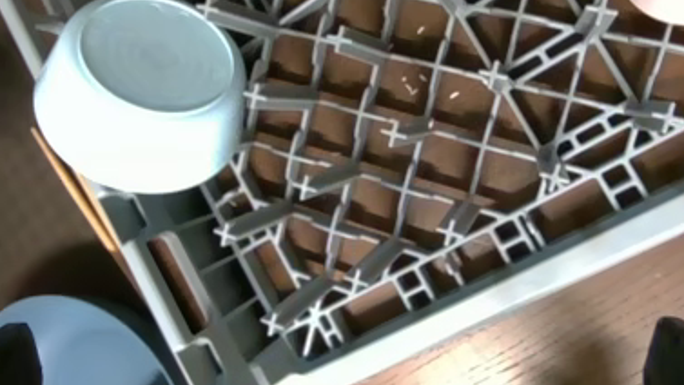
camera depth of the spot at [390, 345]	36.1 cm
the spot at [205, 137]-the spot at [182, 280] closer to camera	The spot at [205, 137]
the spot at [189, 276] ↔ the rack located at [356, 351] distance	11.1 cm
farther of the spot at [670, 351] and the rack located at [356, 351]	The rack located at [356, 351]
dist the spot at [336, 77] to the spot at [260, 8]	6.8 cm
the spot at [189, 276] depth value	35.3 cm
